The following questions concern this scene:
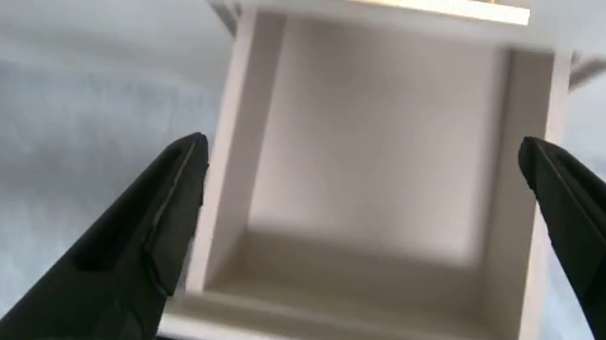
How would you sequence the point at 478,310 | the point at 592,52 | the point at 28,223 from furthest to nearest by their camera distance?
the point at 28,223, the point at 478,310, the point at 592,52

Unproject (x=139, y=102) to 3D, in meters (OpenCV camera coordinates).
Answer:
(-0.394, -0.166, 1.035)

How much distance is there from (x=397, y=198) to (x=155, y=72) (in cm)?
54.0

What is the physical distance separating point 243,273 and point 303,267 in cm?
8.0

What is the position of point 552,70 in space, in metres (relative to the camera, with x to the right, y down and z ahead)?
(0.281, -0.113, 0.443)

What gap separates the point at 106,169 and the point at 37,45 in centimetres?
34.1

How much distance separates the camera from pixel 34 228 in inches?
41.80

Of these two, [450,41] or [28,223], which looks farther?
[28,223]

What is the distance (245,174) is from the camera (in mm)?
528

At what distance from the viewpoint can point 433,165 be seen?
0.572 meters

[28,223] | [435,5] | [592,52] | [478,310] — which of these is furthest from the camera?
[28,223]

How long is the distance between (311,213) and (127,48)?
409mm

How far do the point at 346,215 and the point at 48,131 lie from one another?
0.851 meters

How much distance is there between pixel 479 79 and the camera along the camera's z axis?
580 mm

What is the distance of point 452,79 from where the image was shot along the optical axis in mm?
582

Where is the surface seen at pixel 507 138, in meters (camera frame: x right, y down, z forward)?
(0.280, -0.043, 0.548)

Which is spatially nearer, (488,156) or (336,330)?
(336,330)

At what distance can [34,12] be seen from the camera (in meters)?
0.588

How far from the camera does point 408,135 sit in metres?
0.579

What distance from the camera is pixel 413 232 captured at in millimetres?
562

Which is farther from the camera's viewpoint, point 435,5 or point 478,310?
point 478,310

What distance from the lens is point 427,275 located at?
0.555 m

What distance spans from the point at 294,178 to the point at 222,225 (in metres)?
0.144
